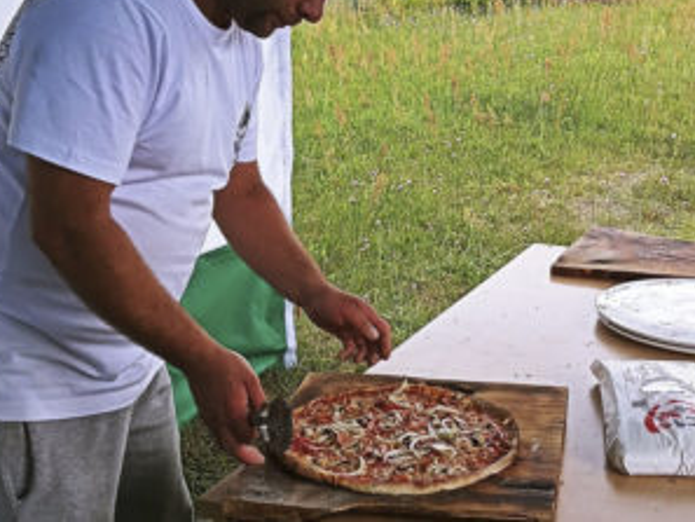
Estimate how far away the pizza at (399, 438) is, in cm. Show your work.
Edge pixels: (281, 451), (516, 451)
Real size ≈ 32.0 cm
Apparent size = 516 − 281 = 235 px
Focal length ≈ 1050 px
Depth = focal length × real size ÷ apparent size = 1050 × 32.0 ÷ 235 = 143.0 cm
